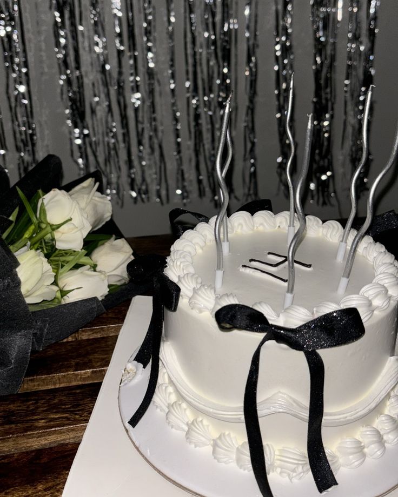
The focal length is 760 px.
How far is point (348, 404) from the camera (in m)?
0.517
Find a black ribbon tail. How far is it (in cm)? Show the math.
Position in the image: (316, 424)
Endpoints: (312, 350), (321, 491)
Apparent size = sqrt((321 - 312)^2 + (491 - 350)^2) = 141 px
True size: about 9.3 cm
Depth = focal length * true size / apparent size = 760 * 9.3 / 141 = 50.1 cm
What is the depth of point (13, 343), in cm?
57.0
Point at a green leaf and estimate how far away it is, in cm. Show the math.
Position in the image: (22, 221)
Endpoints: (10, 244), (38, 192)
Apparent size = sqrt((38 - 10)^2 + (244 - 192)^2) = 59 px
True size: about 4.9 cm
Depth = focal length * true size / apparent size = 760 * 4.9 / 59 = 63.1 cm
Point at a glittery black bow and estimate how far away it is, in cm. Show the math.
Position in the image: (153, 336)
Endpoints: (136, 425), (155, 255)
Apparent size = sqrt((155 - 136)^2 + (425 - 255)^2) = 171 px
True size: about 12.7 cm
Depth = focal length * true size / apparent size = 760 * 12.7 / 171 = 56.4 cm
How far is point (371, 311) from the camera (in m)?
0.500
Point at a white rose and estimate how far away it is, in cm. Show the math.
Position in the image: (62, 213)
Endpoints: (51, 190), (80, 249)
Apparent size = sqrt((80 - 51)^2 + (249 - 190)^2) = 66 px
True size: about 5.3 cm
Depth = focal length * true size / apparent size = 760 * 5.3 / 66 = 61.0 cm
